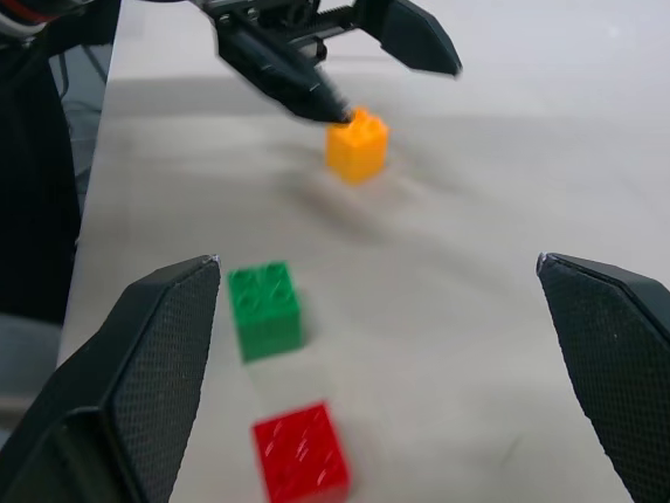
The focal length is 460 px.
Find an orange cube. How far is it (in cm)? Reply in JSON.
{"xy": [358, 144], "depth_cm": 28.8}
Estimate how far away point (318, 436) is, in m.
0.164
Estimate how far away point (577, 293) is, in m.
0.086
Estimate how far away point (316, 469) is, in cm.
15.7
